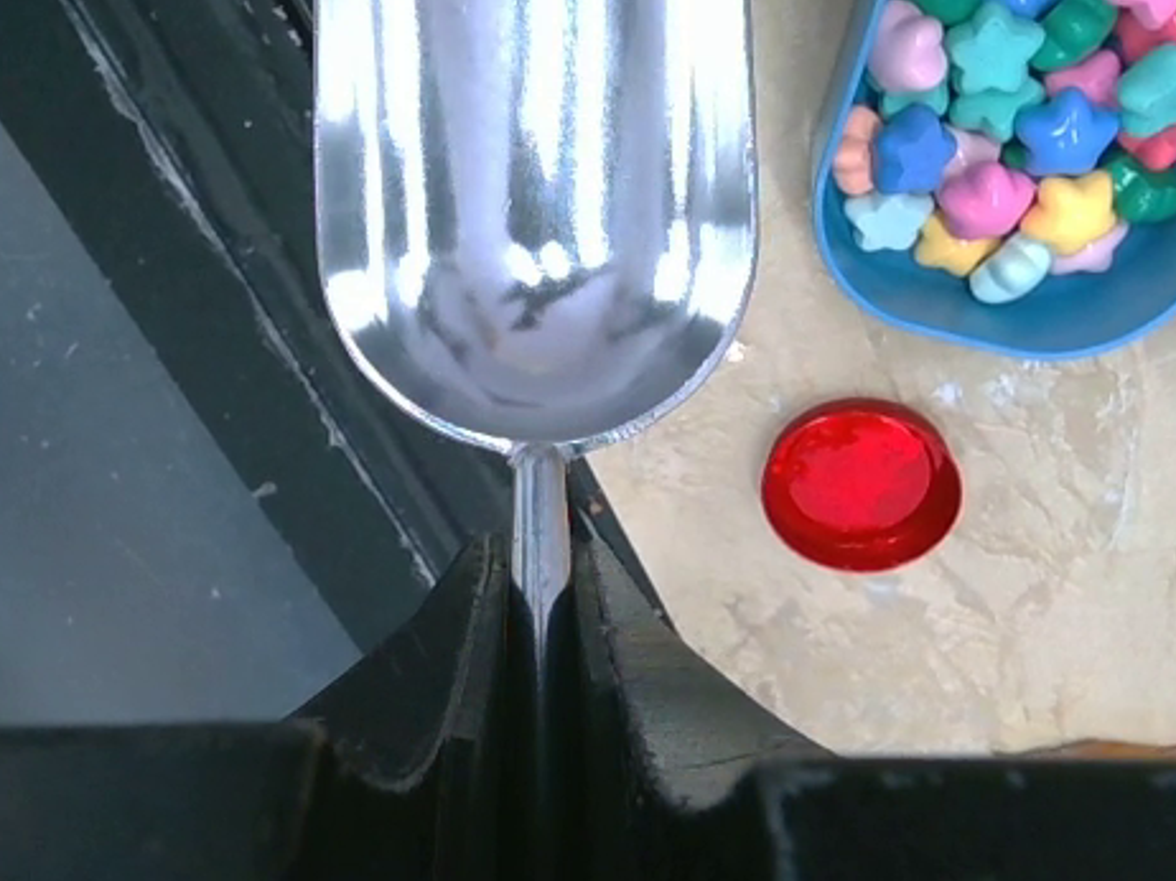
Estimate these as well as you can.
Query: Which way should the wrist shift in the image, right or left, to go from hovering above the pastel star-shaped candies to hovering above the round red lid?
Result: left
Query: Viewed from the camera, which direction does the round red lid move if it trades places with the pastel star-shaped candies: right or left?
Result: right
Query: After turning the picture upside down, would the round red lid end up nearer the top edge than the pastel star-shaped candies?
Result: yes
